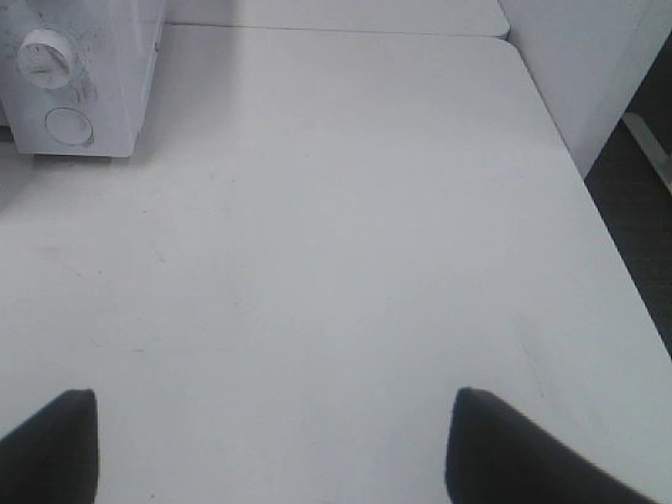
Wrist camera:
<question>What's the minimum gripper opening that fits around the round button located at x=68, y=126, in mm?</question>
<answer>35</answer>
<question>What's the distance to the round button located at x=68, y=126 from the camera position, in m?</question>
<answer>0.488</answer>
